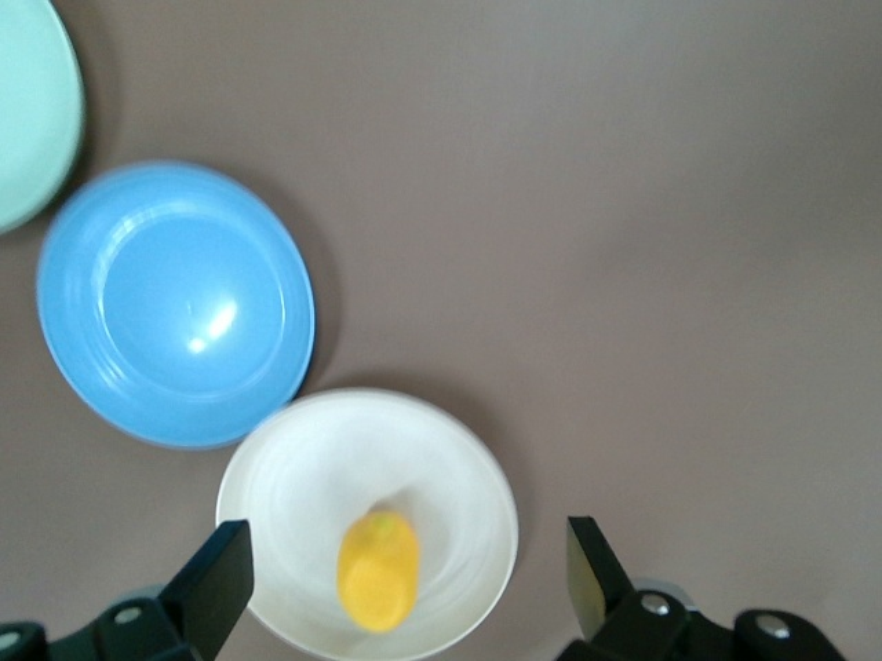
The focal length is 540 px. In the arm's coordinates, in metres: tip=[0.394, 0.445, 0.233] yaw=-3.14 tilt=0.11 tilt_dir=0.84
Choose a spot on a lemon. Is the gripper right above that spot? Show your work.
Lemon: pixel (378, 561)
Spot straight below the gripper: (449, 354)
Error right in the picture ≈ -0.044 m
Error up in the picture ≈ -0.123 m
Picture right, in the arm's axes = (cos(yaw), sin(yaw)) = (cos(-3.14), sin(-3.14)) = (-1.000, -0.002)
Picture up, in the arm's axes = (-sin(yaw), cos(yaw)) = (0.002, -1.000)
Move = error right × picture right + error up × picture up = -0.044 × (-1.000, -0.002) + (-0.123) × (0.002, -1.000) = (0.044, 0.123) m
Target = tip + move = (0.394, 0.445) + (0.044, 0.123) = (0.438, 0.568) m
Length of the move = √(0.044² + 0.123²) = 0.131 m
Lined up (within 0.02 m)? 0.131 ≥ 0.02, so no
